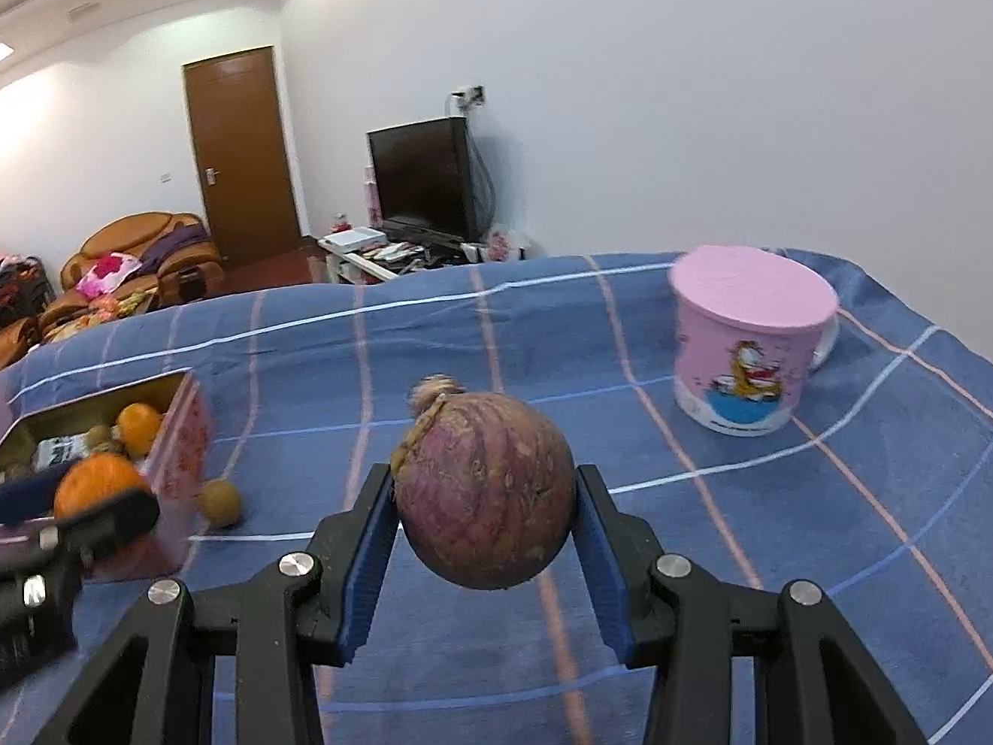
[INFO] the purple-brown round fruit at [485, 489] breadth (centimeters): 4.5
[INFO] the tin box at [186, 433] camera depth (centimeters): 24.6
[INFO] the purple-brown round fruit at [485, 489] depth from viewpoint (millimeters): 93
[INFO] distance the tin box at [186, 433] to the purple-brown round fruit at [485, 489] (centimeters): 24.2
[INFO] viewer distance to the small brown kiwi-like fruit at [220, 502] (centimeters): 21.0
